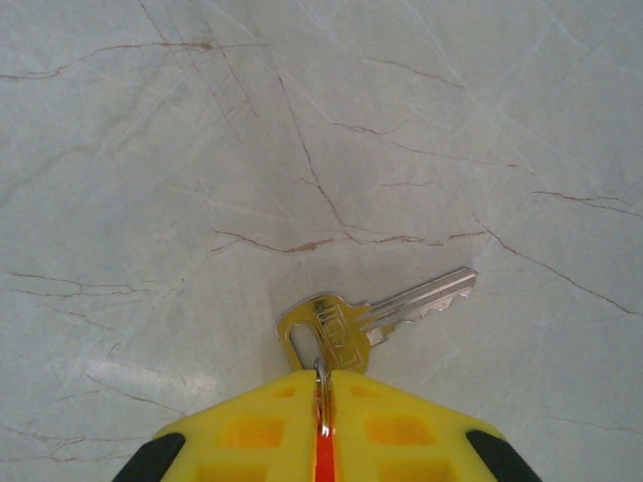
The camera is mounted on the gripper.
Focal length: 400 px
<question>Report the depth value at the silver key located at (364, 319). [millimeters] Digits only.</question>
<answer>102</answer>
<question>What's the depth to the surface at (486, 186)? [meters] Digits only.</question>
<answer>0.098</answer>
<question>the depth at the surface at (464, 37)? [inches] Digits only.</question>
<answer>3.7</answer>
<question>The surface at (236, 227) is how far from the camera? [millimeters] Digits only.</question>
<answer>98</answer>
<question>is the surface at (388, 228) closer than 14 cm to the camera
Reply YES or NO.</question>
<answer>YES</answer>
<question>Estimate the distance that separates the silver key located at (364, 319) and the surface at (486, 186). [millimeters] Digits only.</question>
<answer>46</answer>
